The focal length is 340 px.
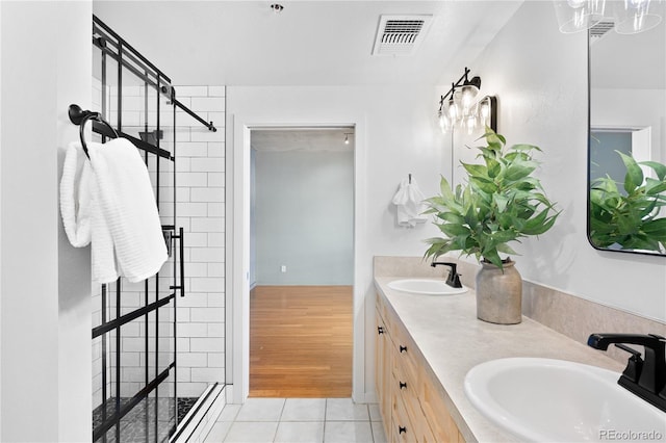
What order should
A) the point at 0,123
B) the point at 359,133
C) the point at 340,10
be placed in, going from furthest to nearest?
the point at 359,133 → the point at 340,10 → the point at 0,123

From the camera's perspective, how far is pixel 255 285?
254 inches

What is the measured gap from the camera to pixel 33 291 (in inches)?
29.1

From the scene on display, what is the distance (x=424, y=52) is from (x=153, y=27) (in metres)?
1.50

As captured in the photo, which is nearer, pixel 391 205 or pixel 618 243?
pixel 618 243

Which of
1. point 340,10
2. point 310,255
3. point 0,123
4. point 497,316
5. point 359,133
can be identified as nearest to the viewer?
point 0,123

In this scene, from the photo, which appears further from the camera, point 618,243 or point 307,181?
point 307,181

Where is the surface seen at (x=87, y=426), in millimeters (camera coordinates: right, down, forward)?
(-606, 508, 839)

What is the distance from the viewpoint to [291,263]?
6531 millimetres

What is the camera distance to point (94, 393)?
1.52 metres

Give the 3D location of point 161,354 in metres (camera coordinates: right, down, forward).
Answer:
(-0.89, 0.69, 1.77)

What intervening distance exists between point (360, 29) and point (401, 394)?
181 cm

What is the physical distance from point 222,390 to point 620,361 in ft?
7.74

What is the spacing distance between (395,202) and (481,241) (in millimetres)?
1169

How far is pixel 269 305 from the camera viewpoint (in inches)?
206

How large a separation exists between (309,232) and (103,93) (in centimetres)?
530

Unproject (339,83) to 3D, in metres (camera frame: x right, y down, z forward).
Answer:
(0.05, -1.01, 2.49)

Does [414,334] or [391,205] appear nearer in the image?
[414,334]

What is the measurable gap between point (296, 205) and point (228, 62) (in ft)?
14.5

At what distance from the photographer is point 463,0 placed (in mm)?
1558

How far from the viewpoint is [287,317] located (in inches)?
181

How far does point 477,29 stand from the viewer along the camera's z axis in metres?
1.81

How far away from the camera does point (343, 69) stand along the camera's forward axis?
2246 mm
